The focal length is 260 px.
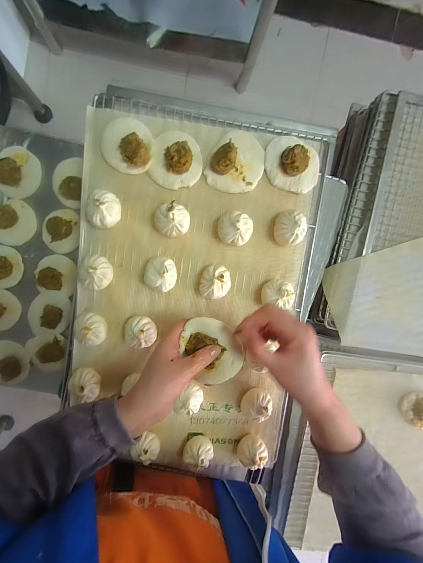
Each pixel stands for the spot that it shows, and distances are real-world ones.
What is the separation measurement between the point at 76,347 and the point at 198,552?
12.95 inches

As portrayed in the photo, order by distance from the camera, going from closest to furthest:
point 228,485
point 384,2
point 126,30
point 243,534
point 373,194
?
point 243,534, point 228,485, point 373,194, point 126,30, point 384,2

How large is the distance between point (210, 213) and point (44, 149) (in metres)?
0.342

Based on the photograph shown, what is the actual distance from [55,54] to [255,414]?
1.596m

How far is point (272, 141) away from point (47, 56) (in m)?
1.282

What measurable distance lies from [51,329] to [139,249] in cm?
25.1

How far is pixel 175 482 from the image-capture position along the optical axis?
0.419 metres

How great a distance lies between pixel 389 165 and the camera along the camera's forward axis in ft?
1.539

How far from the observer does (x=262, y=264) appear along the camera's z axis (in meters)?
0.469

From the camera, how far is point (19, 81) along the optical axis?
985mm

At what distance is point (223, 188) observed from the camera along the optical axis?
449mm

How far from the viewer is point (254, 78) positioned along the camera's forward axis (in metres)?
1.385

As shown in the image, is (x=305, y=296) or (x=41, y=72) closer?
(x=305, y=296)

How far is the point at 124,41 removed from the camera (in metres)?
1.119

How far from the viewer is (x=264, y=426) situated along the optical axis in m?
0.469

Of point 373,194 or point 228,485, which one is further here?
point 373,194

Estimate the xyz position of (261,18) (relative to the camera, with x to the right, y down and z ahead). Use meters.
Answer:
(0.152, -0.836, 0.935)

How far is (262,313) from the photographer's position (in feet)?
1.018

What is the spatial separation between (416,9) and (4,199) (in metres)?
1.929

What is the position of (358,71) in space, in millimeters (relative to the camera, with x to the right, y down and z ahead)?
(719, -1029, 1464)

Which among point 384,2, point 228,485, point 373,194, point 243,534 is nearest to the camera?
point 243,534

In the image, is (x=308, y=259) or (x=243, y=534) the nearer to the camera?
(x=243, y=534)

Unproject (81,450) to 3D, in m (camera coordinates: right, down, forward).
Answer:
(-0.138, 0.179, 0.245)
